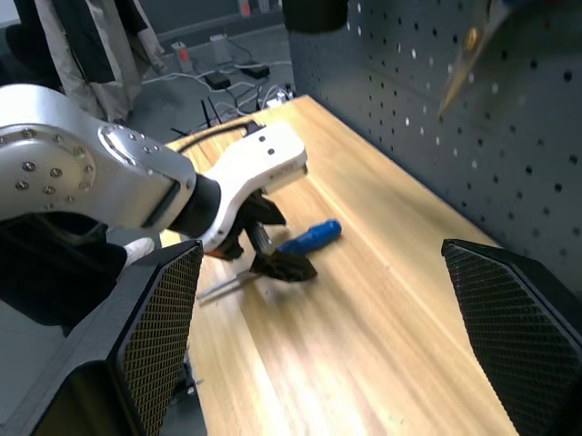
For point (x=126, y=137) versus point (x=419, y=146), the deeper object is point (x=419, y=146).
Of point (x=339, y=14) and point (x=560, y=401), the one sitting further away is point (x=339, y=14).
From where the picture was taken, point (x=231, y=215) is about 27.2 centimetres away.
